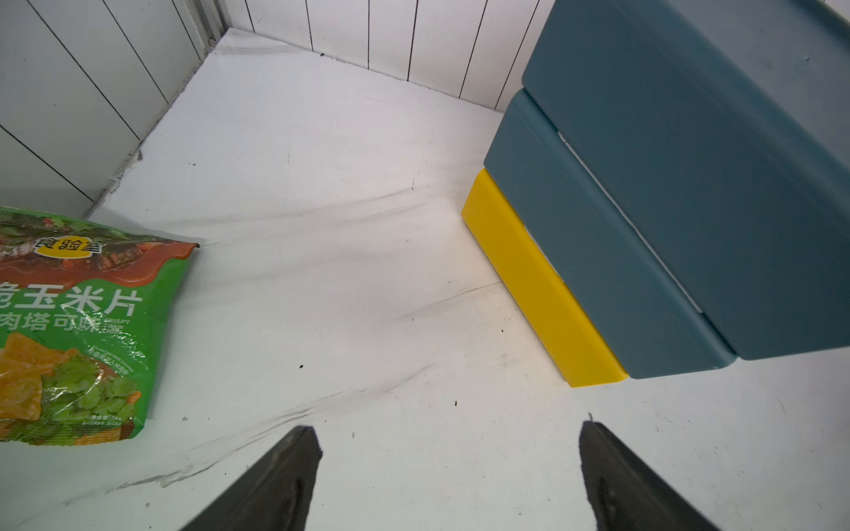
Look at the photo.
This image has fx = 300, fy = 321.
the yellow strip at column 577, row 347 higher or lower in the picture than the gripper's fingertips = higher
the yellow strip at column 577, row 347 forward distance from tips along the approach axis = 0.128 m
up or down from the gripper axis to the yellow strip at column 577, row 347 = down
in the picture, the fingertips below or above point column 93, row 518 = above
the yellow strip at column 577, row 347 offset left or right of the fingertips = 0.116 m right
